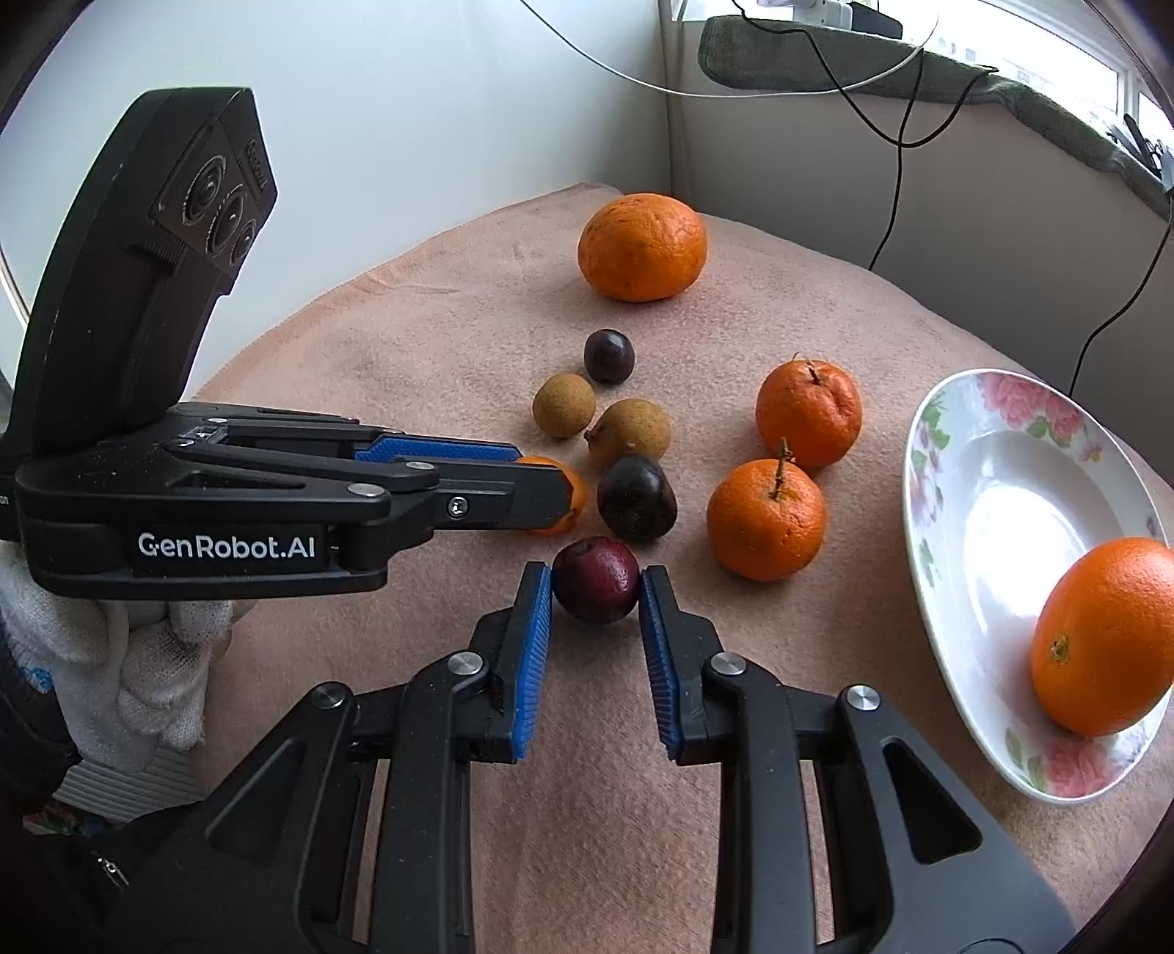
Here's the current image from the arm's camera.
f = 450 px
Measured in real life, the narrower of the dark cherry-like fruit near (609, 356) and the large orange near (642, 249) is the dark cherry-like fruit.
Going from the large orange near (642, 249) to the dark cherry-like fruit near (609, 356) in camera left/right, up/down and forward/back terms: 1.8 centimetres left, 5.9 centimetres down and 1.4 centimetres back.
